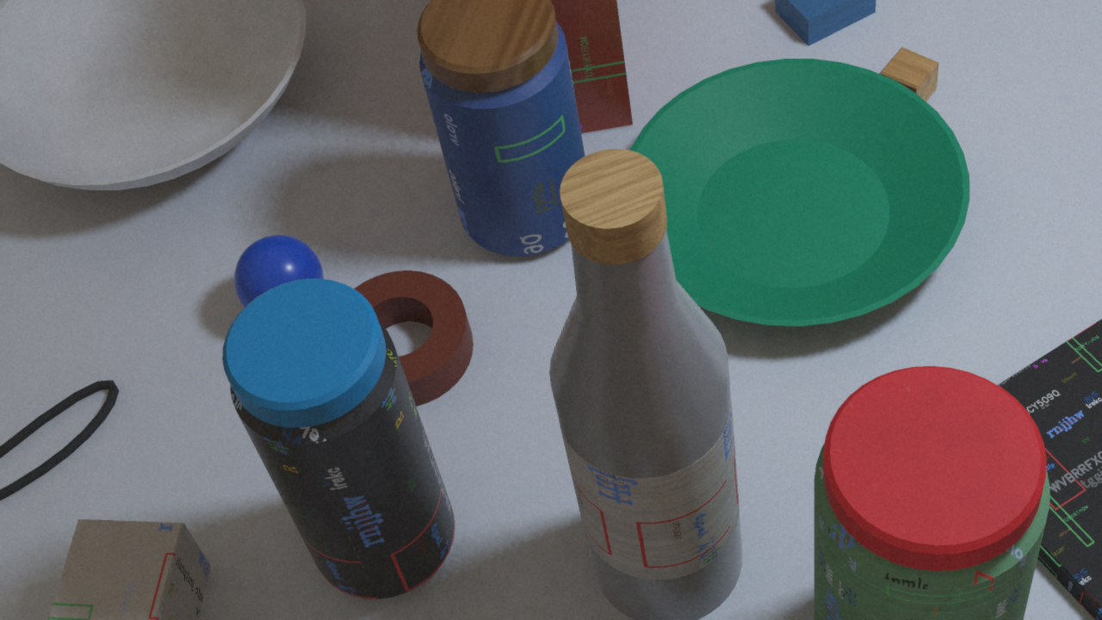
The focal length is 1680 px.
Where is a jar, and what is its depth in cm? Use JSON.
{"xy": [340, 436], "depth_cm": 57.6}
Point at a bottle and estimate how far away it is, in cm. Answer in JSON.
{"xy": [644, 402], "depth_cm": 53.5}
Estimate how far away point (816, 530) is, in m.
0.557
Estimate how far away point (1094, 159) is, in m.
0.762
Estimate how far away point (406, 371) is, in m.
0.719
